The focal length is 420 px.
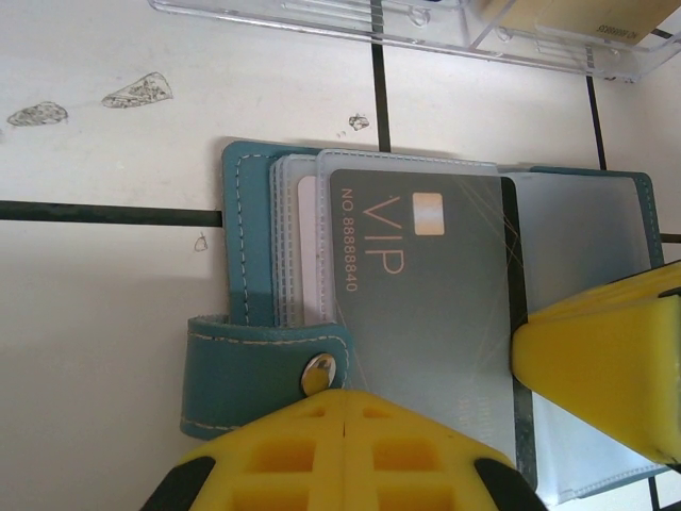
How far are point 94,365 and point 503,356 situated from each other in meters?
0.099

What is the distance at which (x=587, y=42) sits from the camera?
0.168m

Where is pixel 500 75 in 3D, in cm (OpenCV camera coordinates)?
(5.7, -6.5, 14.8)

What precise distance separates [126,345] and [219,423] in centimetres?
2.9

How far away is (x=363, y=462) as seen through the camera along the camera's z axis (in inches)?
2.49

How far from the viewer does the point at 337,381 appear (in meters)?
0.086

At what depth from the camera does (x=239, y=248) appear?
3.75 inches

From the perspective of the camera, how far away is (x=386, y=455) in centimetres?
7.2

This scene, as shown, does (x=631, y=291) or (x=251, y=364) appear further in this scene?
(x=631, y=291)

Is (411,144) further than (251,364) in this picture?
Yes

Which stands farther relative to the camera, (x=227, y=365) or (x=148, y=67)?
(x=148, y=67)

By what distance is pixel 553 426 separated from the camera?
0.385 feet

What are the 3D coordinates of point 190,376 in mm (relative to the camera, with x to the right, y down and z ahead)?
(-27, 22, 78)

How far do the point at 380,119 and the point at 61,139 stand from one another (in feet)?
0.266

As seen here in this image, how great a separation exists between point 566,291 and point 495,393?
41 millimetres

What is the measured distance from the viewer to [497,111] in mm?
144

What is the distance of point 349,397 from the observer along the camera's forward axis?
0.281 ft

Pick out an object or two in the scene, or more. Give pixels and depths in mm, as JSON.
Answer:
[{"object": "grey card", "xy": [425, 319], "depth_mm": 106}, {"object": "closure strap", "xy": [256, 367], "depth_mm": 77}, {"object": "small metal snap", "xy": [317, 371], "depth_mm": 82}, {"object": "card holder", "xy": [247, 233], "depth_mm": 96}]
